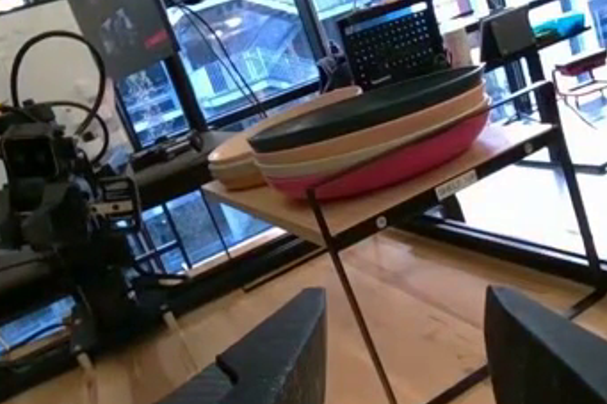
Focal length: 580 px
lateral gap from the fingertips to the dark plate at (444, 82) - right: 5.1 cm
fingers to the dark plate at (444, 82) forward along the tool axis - 30.8 cm
